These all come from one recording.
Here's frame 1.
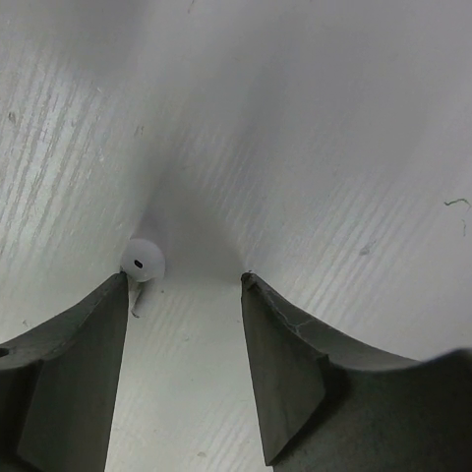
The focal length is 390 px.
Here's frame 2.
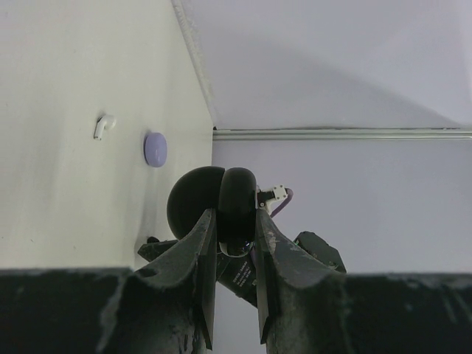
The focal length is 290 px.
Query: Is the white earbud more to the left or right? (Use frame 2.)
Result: Left.
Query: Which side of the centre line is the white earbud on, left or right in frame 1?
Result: Left.
